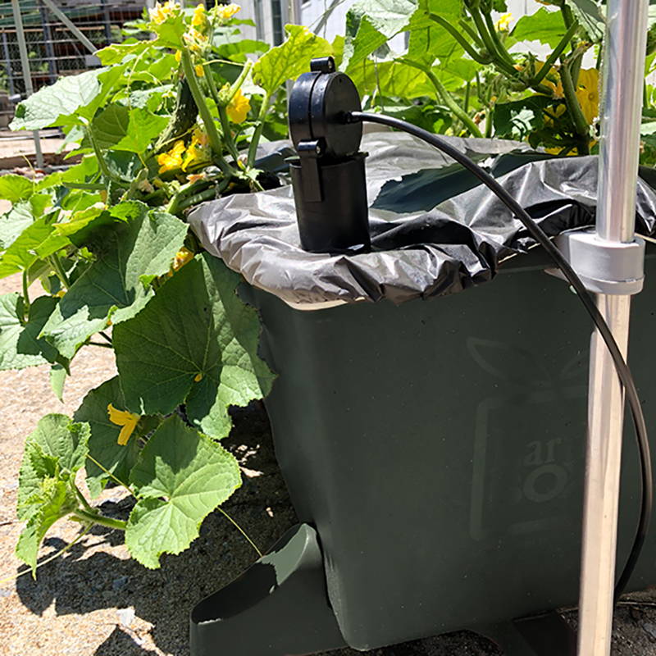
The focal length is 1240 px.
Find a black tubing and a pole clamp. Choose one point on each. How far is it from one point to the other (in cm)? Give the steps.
Black tubing: at (588, 305), depth ≈ 82.1 cm
Pole clamp: at (603, 262), depth ≈ 81.7 cm
Gap across the image ≈ 2.9 cm
Depth gap = 82.1 − 81.7 = 0.4 cm
Total distance = √(gap across the image² + depth gap²) = √(2.9² + 0.4²) = 2.9 cm
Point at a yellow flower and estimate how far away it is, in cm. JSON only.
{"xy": [589, 93], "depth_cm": 109.1}
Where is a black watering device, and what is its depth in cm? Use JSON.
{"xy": [328, 161], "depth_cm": 86.9}
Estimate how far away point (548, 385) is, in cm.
94.8
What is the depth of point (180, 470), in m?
1.040
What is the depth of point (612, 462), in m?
0.854
